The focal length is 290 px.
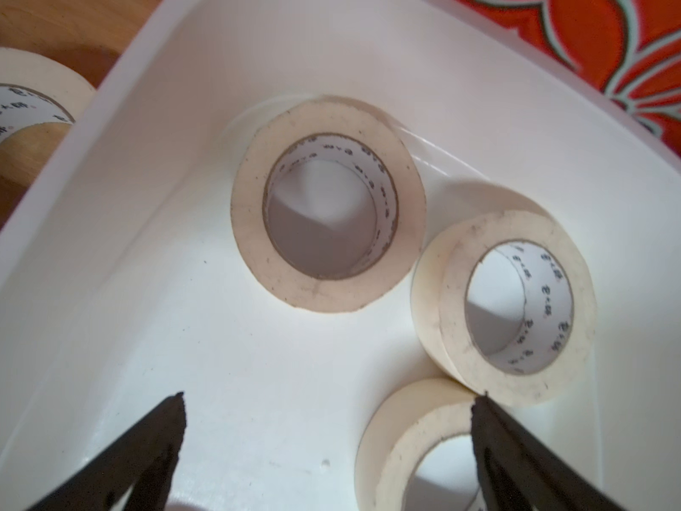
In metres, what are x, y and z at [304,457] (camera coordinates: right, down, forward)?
(-0.024, 0.124, 0.190)

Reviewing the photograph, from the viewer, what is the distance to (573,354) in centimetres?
20.0

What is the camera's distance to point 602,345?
214mm

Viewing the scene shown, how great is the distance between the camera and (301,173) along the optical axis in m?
0.20

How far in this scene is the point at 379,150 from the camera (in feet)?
0.57

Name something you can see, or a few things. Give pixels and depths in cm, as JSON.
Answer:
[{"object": "far-corner roll", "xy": [328, 204], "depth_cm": 20.1}]

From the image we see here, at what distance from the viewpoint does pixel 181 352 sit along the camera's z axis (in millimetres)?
176

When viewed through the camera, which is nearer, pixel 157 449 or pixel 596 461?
pixel 157 449

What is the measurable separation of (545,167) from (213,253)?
216 millimetres

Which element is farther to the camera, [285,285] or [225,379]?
[225,379]

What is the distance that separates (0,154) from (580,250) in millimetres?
383

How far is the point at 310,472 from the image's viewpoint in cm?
19.1

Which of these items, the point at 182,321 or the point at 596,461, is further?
the point at 596,461

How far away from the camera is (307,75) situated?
174mm

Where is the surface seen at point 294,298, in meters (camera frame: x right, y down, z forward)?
(-0.026, 0.022, 0.159)

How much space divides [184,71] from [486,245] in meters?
0.19

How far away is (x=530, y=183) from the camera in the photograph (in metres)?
0.20

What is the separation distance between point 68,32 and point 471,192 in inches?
11.47
